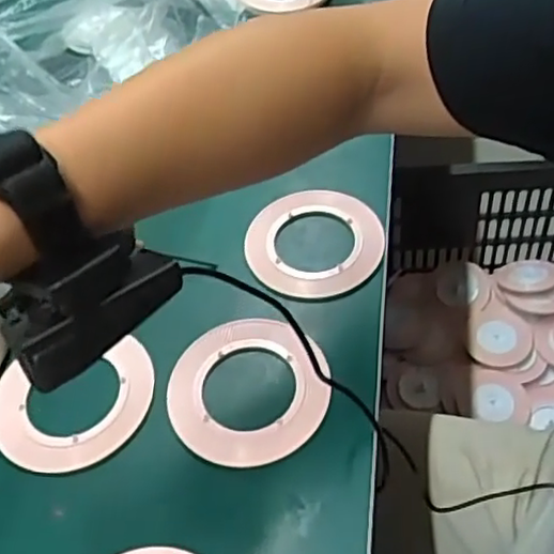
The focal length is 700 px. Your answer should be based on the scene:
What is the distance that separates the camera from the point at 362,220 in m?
0.528

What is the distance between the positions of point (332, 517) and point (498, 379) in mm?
678

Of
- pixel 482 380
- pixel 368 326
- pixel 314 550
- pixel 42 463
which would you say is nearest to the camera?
pixel 314 550

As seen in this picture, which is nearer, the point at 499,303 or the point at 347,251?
the point at 347,251

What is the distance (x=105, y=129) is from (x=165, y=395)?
213 millimetres

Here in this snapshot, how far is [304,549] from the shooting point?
39.1cm

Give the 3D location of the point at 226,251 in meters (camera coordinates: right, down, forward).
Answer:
(-0.037, -0.019, 0.519)

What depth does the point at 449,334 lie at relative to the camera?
108.6 cm

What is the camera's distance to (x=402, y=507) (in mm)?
614

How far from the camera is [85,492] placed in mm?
423

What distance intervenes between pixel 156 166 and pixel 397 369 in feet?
2.635

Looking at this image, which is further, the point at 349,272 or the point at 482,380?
the point at 482,380

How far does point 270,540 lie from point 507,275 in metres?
0.834

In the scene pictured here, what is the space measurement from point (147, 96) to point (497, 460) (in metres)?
0.441

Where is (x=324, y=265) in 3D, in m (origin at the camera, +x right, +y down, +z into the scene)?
(0.034, -0.008, 0.507)

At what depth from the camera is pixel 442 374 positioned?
3.335ft

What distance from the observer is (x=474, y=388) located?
1.007m

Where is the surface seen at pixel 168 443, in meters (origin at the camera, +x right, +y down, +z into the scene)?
(-0.065, 0.101, 0.436)

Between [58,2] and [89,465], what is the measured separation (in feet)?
1.410

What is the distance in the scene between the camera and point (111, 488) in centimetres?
42.3

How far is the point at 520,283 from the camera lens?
3.616 ft

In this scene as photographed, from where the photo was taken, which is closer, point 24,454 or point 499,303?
point 24,454

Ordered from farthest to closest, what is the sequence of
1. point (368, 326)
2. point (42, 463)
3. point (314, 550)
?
point (368, 326), point (42, 463), point (314, 550)
